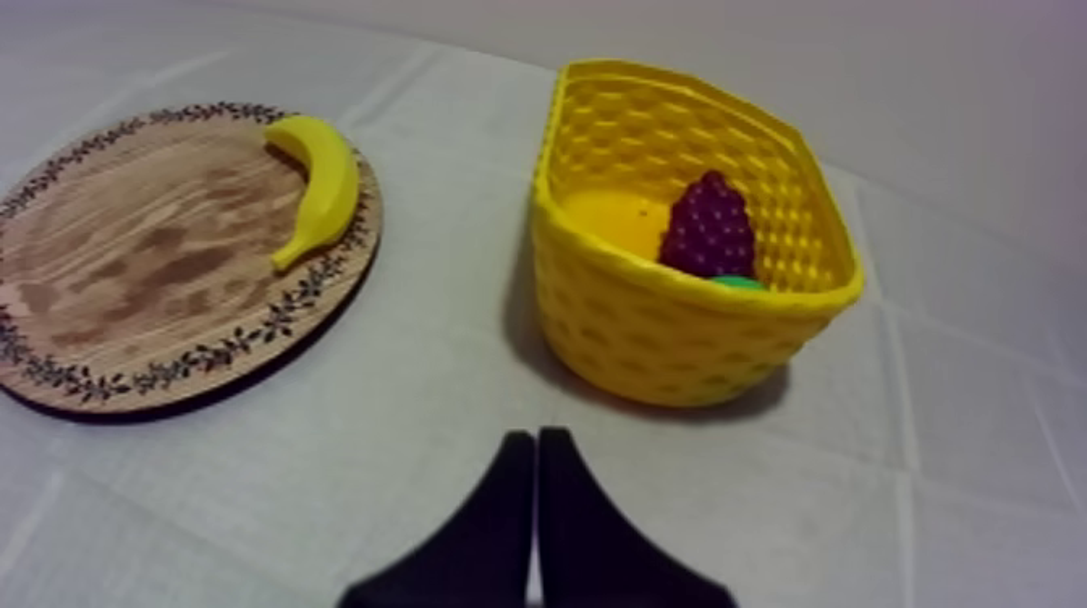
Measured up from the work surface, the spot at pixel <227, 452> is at 0in.
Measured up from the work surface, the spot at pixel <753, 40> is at 4in.
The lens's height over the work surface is 10in.
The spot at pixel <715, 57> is 2in above the work surface.
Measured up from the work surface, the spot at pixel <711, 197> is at 2in.
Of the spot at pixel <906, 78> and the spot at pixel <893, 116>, the spot at pixel <906, 78> is higher.
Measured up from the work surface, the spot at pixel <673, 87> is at 4in.
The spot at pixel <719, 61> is 2in above the work surface.
